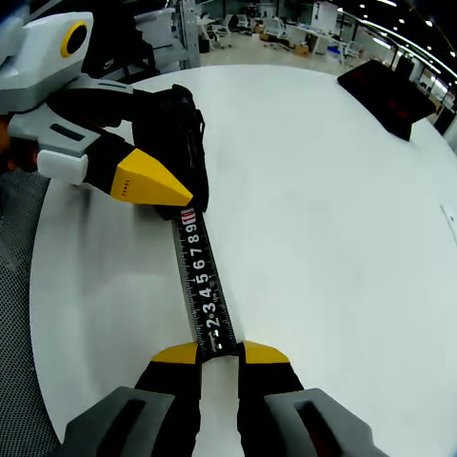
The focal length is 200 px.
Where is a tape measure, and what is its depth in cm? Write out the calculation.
Position in the image: (208, 311)
Opposite edges: (183, 288), (219, 279)
Size in the image = sqrt((219 - 183)^2 + (288 - 279)^2) = 37 px
True size: about 2.2 cm
Depth = focal length * true size / size in the image = 200 * 2.2 / 37 = 11.9 cm
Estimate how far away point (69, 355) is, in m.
0.12
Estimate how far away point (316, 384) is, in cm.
10.9
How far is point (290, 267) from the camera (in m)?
0.15
